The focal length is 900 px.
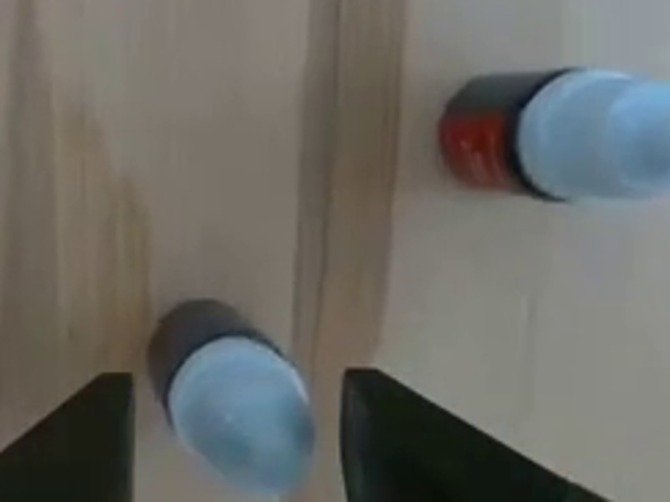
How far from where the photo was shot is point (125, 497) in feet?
0.301

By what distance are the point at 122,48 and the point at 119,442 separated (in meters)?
0.070

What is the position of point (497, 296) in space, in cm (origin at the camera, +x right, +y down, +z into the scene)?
(2.7, 0.8, 16.1)

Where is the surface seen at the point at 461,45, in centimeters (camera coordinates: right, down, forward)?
(2.0, -3.3, 15.2)

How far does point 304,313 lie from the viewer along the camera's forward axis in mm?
150

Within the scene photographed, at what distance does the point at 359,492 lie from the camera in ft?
0.326

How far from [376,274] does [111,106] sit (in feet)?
0.170

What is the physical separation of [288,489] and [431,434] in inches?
1.07

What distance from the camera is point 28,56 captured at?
0.130 meters

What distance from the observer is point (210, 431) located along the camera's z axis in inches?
4.32

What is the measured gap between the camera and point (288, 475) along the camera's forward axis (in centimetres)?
10.8

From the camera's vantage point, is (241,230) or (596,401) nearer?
(241,230)

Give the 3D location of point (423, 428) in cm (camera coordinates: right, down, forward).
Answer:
(0.8, 1.7, 9.1)

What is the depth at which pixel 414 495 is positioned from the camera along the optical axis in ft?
0.278

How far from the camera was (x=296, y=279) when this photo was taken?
149 millimetres

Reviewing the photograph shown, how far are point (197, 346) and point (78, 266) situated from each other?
0.088 feet

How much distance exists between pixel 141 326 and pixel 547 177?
65 mm

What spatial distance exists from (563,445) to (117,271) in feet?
0.285

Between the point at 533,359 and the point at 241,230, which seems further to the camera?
the point at 533,359

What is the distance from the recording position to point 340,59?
0.478ft

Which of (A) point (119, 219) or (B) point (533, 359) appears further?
(B) point (533, 359)
